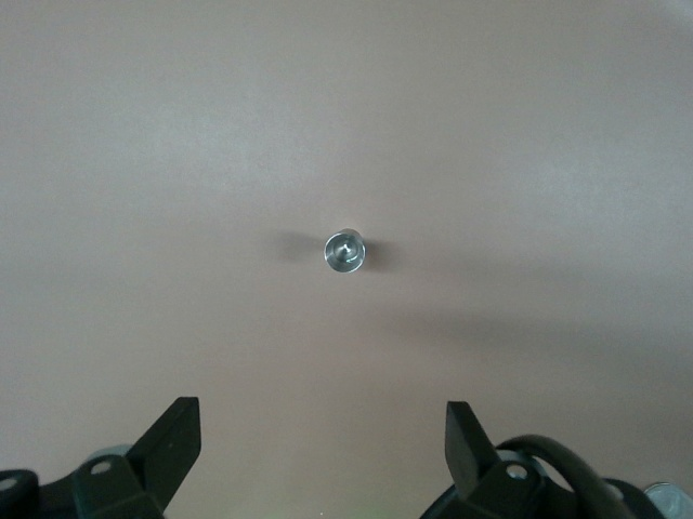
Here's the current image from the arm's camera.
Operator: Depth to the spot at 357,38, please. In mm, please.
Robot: Roughly 570 mm
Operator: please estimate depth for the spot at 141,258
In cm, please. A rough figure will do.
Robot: Roughly 62 cm
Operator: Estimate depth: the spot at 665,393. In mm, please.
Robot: Roughly 638 mm
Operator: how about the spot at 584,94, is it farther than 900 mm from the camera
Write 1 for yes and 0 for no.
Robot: 0
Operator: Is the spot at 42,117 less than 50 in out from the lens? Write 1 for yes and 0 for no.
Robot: 1
